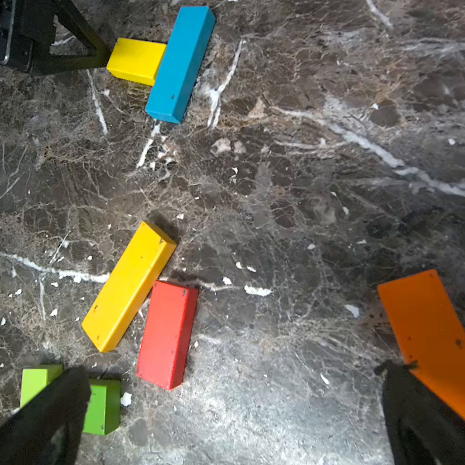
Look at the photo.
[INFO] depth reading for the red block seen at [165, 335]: 20 centimetres
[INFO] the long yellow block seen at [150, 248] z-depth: 22 centimetres
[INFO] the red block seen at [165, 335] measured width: 3 centimetres
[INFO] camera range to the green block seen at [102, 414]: 21 centimetres
